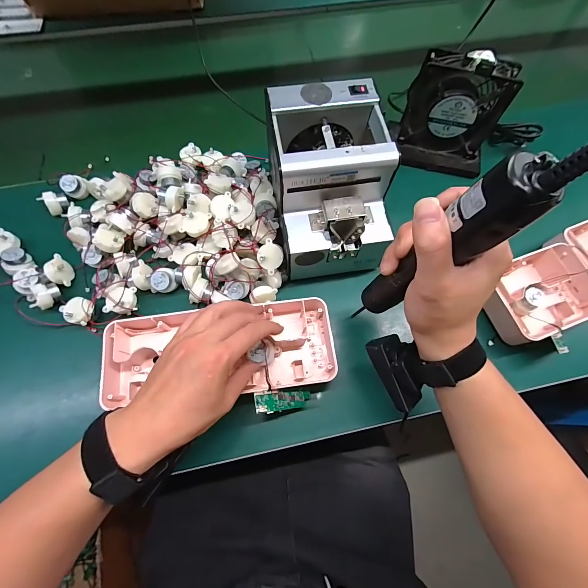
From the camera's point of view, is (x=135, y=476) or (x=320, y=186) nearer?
(x=135, y=476)

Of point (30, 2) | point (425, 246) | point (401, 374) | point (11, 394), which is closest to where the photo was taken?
point (425, 246)

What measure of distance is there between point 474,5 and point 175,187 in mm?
880

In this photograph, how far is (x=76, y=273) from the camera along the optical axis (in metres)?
0.41

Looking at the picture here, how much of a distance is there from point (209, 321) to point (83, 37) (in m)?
0.80

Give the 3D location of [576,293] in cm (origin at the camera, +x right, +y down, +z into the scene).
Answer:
(36.9, -0.1, 39.7)

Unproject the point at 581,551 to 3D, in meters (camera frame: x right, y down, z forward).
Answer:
(0.213, 0.191, 0.225)

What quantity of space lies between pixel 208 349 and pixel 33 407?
271 mm

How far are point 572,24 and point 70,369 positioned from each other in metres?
1.33

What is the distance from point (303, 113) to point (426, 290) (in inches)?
9.81

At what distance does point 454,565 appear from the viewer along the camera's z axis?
0.77 m

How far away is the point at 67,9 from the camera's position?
0.61 m

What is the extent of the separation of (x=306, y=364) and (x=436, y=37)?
0.99 meters

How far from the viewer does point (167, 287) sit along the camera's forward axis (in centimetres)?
38.9

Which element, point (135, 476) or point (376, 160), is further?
point (376, 160)

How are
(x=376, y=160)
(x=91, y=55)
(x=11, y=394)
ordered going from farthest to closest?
(x=91, y=55) > (x=11, y=394) > (x=376, y=160)

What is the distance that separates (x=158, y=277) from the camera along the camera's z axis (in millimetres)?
380

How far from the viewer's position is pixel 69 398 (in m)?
0.36

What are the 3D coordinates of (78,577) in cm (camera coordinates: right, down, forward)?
(-59.1, 77.9, 83.4)

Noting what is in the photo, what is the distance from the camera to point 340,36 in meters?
1.01

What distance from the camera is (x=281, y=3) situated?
671 millimetres

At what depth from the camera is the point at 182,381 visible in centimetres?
24.9

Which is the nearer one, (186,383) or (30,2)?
(186,383)
